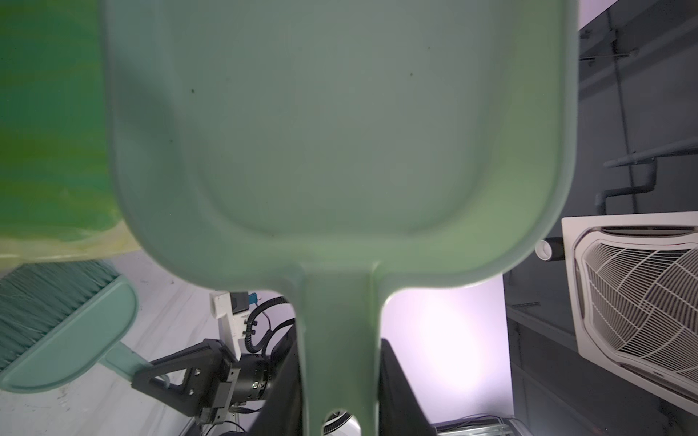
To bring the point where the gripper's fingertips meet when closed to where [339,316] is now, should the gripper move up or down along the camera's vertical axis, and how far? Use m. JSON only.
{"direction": "up", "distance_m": 0.022}

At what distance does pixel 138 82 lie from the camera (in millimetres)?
81

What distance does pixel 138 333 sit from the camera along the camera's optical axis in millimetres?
441

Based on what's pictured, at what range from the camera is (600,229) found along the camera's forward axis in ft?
4.150

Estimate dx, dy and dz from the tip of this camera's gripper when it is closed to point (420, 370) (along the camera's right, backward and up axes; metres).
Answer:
(0.257, -0.718, -0.432)

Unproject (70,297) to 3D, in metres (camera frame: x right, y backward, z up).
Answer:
(-0.291, -0.262, -0.084)

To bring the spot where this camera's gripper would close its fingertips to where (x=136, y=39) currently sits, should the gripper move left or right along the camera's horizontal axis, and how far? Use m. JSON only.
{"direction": "left", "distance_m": 0.067}

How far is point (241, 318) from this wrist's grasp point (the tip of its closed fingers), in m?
0.309

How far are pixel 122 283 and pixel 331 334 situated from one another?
357 mm

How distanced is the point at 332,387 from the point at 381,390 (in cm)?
1.5

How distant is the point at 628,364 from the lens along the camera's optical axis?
46.96 inches

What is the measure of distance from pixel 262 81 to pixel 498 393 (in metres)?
1.052

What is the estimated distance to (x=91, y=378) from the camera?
0.350 m

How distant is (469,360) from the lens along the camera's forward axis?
0.800 metres

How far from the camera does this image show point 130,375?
0.924ft

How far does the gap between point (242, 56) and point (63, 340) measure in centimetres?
34.1

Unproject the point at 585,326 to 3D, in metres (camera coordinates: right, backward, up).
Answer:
(1.368, -1.383, -0.594)

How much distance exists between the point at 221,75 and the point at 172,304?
602 millimetres

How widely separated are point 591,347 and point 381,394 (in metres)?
1.984

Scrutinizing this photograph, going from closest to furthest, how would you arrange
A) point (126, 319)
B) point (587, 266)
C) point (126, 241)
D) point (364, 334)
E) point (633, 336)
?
point (364, 334) → point (126, 241) → point (126, 319) → point (633, 336) → point (587, 266)

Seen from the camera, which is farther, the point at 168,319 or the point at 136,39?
the point at 168,319

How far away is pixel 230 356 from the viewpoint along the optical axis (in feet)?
1.097

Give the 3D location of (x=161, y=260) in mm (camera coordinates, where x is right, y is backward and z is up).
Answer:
(-56, -76, -13)

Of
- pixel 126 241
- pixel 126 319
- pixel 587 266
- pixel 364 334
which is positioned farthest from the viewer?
pixel 587 266

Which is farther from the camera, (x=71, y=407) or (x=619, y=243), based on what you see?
(x=619, y=243)

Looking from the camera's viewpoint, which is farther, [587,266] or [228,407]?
[587,266]

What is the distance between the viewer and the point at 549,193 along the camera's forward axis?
72mm
